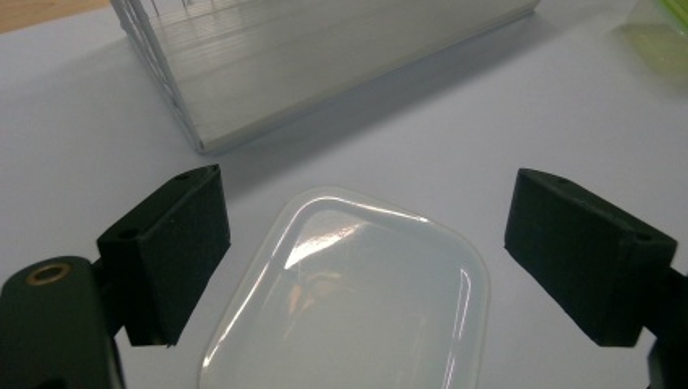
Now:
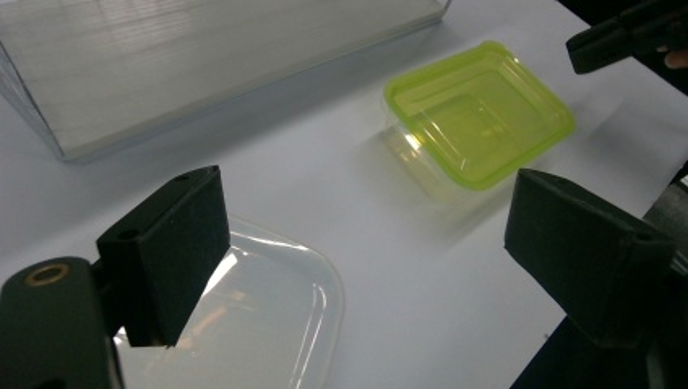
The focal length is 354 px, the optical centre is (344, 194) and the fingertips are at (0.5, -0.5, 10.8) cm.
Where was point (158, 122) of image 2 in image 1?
[277, 117]
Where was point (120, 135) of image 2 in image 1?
[247, 129]
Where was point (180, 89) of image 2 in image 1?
[293, 88]
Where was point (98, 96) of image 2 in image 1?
[226, 95]
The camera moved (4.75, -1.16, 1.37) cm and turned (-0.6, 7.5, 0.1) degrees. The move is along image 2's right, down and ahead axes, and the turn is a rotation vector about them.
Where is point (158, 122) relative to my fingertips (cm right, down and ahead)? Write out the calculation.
In image 1: (277, 117)
Lens distortion: small
With the camera's turn undone = (277, 117) rotated by (0.6, -7.5, -0.1) degrees = (227, 111)
Shift in x = 227 - 158 = 69 px
Pixels from centre = 227 - 344 = -117 px
Depth = (focal length · move right - pixels from centre · move ahead) / shift = (354 · 4.75 - (-117) · 1.37) / 69 = (1681.5 - (-160.29)) / 69 = 1841.79 / 69 = 26.7 cm
Right of the camera ≈ -14.2 cm
Down from the camera ≈ -5.5 cm
From the fingertips = (right, down, depth) - fingertips = (-14.2, -5.5, 26.7) - (0.5, -0.5, 10.8) = (-14.7, -5.0, 15.9) cm
Between the fingers? no
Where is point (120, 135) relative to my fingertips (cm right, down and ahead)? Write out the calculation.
In image 1: (247, 129)
Lens distortion: small
With the camera's turn undone = (247, 129) rotated by (0.6, -7.5, -0.1) degrees = (195, 122)
Shift in x = 195 - 120 = 75 px
Pixels from centre = 195 - 344 = -149 px
Depth = (focal length · move right - pixels from centre · move ahead) / shift = (354 · 4.75 - (-149) · 1.37) / 75 = (1681.5 - (-204.13)) / 75 = 1885.63 / 75 = 25.1 cm
Right of the camera ≈ -16.0 cm
Down from the camera ≈ -4.3 cm
From the fingertips = (right, down, depth) - fingertips = (-16.0, -4.3, 25.1) - (0.5, -0.5, 10.8) = (-16.5, -3.8, 14.3) cm
Between the fingers? no
